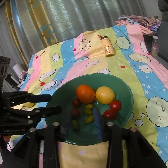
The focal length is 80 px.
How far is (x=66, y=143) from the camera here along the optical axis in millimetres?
159

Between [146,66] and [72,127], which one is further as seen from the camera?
[146,66]

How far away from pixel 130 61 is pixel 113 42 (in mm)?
214

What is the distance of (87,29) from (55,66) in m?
0.640

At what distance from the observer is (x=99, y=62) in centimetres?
45.2

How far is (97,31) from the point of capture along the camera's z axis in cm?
53.1

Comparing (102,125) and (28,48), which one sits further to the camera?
(28,48)

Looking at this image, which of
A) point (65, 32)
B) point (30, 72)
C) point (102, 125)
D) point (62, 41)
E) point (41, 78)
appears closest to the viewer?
point (102, 125)

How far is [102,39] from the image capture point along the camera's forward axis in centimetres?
48.5

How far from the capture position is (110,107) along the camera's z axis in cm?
20.0

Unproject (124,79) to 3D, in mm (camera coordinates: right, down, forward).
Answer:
(160, -20, 290)

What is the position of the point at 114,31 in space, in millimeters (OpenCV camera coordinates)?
(236, -411, 491)

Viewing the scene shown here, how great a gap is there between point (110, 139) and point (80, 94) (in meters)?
0.179

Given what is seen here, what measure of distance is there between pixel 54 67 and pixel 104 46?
1.496ft

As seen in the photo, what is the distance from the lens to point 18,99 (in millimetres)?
123

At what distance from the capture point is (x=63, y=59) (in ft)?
2.132

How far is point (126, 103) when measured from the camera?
16.1 centimetres
